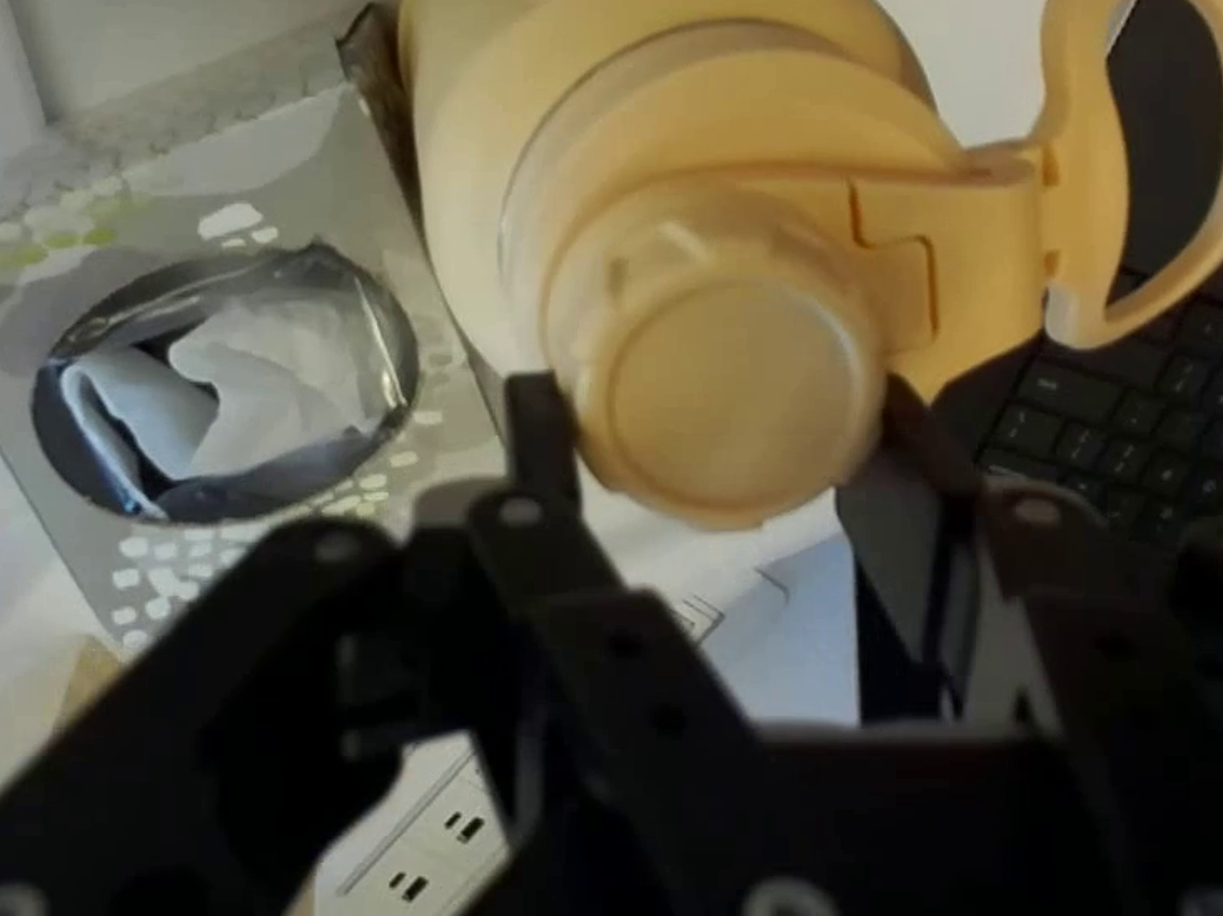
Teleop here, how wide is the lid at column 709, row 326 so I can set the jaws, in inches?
1.4 in
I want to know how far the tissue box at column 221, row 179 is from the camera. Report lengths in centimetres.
26.5 cm
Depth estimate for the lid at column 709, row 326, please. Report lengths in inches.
5.7 in
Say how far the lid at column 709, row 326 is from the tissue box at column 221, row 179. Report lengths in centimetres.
15.0 cm
